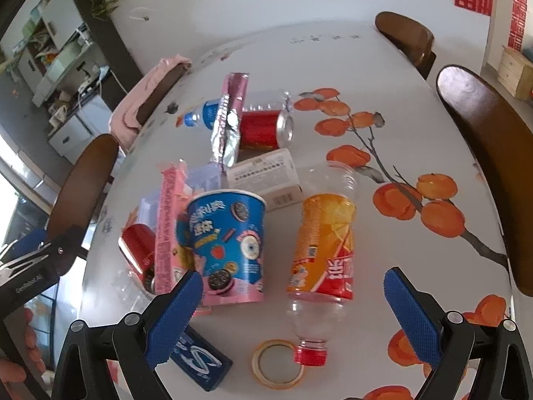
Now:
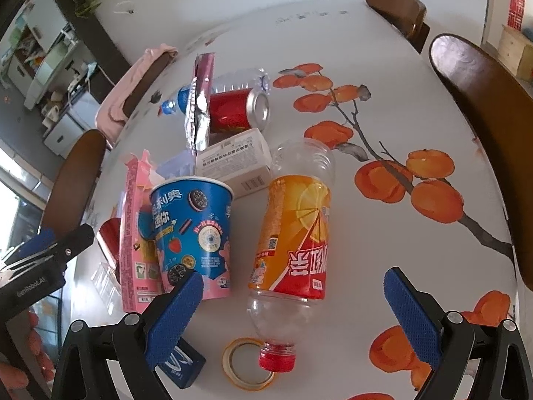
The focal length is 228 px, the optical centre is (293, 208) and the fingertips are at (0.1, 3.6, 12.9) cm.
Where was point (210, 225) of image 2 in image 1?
[250, 234]
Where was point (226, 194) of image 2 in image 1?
[261, 207]
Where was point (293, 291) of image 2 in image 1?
[331, 292]
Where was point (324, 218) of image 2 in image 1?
[352, 231]
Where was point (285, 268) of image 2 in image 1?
[324, 272]
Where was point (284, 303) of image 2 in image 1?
[317, 305]
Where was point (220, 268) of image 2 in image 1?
[258, 274]
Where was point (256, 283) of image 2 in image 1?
[296, 286]
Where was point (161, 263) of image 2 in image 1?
[200, 269]
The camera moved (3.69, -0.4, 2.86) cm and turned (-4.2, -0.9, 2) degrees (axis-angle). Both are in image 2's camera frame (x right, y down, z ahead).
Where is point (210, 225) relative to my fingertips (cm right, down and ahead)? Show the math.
Same point in image 1: (250, 234)
Lens distortion: too large to triangulate
Estimated depth ≈ 19.5 cm
Right of the camera ≈ -7.5 cm
Down from the camera ≈ 1.5 cm
Offset = (right, down, depth) - fingertips = (-7.5, 1.5, 19.5) - (0.1, 3.6, 12.9) = (-7.6, -2.1, 6.6) cm
Between the fingers? no
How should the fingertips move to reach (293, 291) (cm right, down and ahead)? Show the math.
Same point in image 1: (331, 292)
Lens distortion: too large to triangulate
Estimated depth ≈ 15.9 cm
Right of the camera ≈ 0.0 cm
Down from the camera ≈ 6.1 cm
Offset = (right, down, depth) - fingertips = (0.0, 6.1, 15.9) - (0.1, 3.6, 12.9) = (-0.1, 2.5, 3.0) cm
Between the fingers? no
